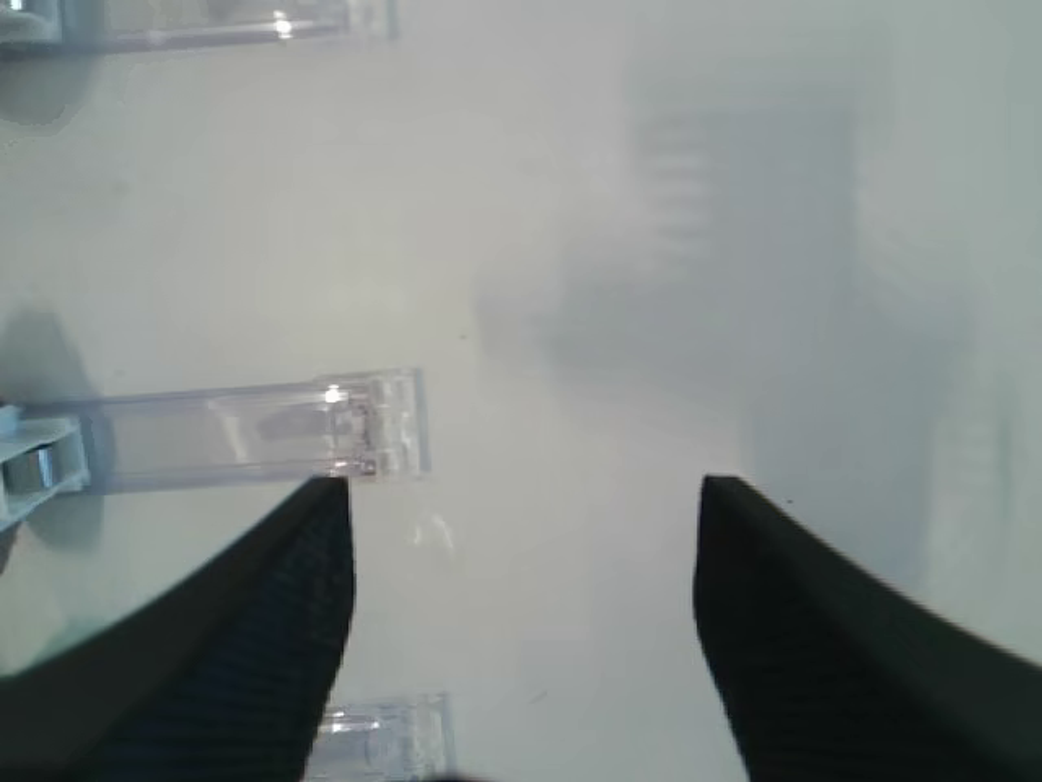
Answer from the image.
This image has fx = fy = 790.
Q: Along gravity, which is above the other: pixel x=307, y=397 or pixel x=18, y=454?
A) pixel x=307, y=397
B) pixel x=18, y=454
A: B) pixel x=18, y=454
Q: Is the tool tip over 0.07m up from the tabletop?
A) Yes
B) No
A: A) Yes
